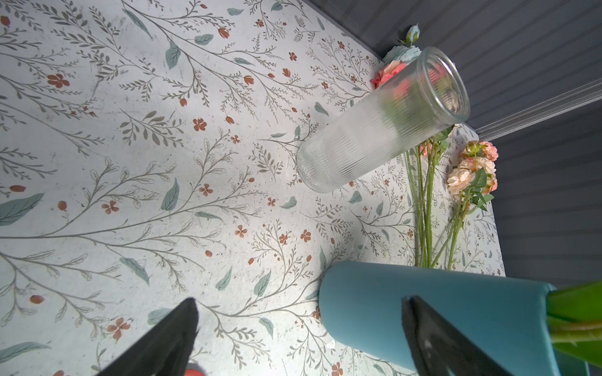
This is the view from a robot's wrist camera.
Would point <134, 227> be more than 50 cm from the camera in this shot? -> no
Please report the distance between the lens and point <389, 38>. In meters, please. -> It's 0.521 m away.
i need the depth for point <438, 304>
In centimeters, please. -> That's 16.8 cm.
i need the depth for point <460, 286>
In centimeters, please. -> Roughly 16.8 cm from the viewpoint.
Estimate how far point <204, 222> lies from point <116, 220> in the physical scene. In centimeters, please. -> Just about 7.8 cm.
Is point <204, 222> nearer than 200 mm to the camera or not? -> no
